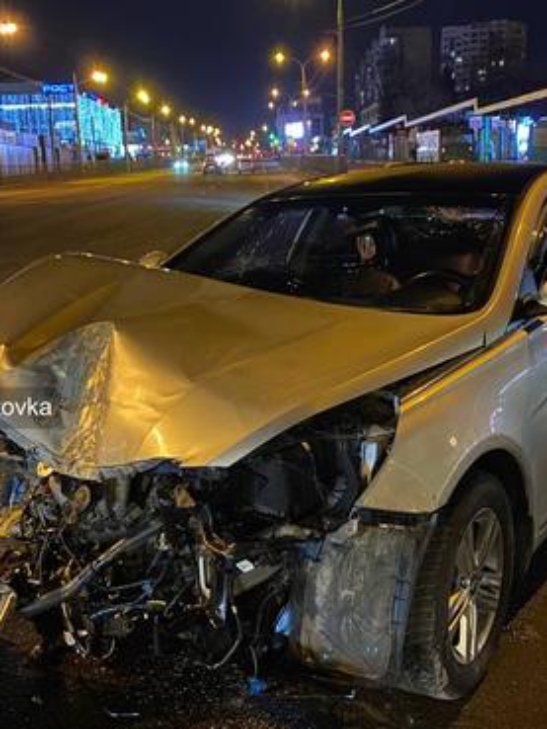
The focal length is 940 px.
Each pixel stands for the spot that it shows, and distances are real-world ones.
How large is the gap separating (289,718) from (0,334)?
1.74 metres

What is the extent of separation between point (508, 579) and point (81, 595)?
1.54m

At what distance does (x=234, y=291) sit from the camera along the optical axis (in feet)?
12.5

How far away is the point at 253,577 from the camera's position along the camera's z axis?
2835 mm

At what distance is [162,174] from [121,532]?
2967 inches

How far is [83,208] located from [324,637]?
95.0ft

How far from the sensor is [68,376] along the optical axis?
310cm

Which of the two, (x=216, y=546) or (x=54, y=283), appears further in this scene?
(x=54, y=283)

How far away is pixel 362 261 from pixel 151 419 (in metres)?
2.10

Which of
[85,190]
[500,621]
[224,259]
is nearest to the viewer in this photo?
[500,621]

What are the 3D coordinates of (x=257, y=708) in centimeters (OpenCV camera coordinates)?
(-5, 118, 319)

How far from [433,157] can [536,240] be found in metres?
56.8

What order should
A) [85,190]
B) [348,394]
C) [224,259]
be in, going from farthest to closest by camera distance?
[85,190] → [224,259] → [348,394]

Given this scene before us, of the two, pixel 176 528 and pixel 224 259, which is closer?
pixel 176 528

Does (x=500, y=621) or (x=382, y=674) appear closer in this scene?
(x=382, y=674)

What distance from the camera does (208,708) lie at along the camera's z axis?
125 inches

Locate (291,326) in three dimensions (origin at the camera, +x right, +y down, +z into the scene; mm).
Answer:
(62, -130, 3276)

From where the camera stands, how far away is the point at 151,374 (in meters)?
2.94

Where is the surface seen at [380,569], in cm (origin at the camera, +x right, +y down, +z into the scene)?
(32, 62, 281)

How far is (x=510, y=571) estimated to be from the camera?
3404 millimetres

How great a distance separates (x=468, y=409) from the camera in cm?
301

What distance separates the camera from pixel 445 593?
2935 millimetres

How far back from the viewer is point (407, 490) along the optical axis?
9.15 feet
